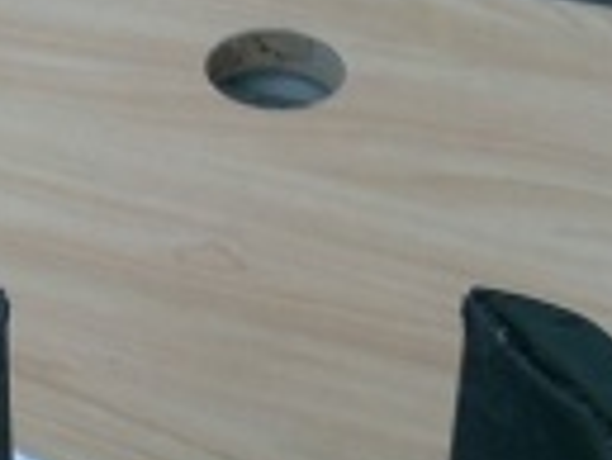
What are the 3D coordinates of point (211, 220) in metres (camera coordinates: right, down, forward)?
(-0.029, -0.003, 0.311)

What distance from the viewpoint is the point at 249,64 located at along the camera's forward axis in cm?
37.2

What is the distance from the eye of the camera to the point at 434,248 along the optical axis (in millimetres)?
310

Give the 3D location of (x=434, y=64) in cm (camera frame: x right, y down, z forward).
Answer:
(4.4, -5.8, 38.2)

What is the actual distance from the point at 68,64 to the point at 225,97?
0.192 feet

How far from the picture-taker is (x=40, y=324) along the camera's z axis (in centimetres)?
27.3

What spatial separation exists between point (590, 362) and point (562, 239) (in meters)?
0.234

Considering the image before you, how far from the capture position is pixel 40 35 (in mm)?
376

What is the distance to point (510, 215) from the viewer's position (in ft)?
1.066

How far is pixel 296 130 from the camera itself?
34.6 centimetres

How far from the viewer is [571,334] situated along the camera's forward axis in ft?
0.315

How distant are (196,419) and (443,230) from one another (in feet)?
0.337

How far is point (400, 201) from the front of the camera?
12.77 inches

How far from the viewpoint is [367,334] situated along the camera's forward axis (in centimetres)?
28.4

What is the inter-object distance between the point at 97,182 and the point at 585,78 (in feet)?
0.581

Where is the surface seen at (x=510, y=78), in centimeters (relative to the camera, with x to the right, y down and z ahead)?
(6.9, -5.2, 37.9)

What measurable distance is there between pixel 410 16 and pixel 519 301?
1.032 ft

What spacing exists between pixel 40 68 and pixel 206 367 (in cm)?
14.8
